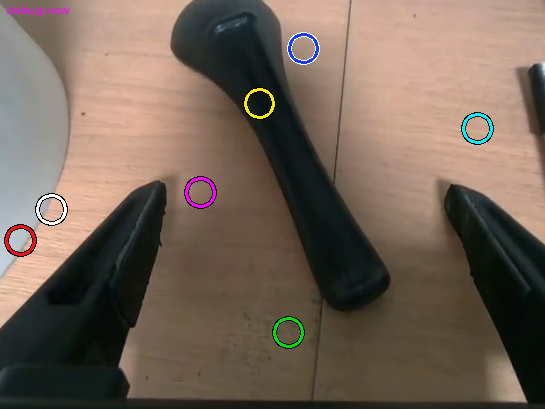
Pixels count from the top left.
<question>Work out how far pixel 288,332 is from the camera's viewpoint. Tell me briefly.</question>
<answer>Roughly 118 mm from the viewpoint.</answer>
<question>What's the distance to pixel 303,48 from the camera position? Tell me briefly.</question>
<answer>Depth: 162 mm.</answer>
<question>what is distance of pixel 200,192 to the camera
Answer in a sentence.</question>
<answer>The depth is 142 mm.</answer>
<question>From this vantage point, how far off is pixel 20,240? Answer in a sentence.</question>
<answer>It's about 127 mm away.</answer>
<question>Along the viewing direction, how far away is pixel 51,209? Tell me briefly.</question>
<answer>Approximately 138 mm.</answer>
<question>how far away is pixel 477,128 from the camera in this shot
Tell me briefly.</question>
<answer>Estimated at 144 mm.</answer>
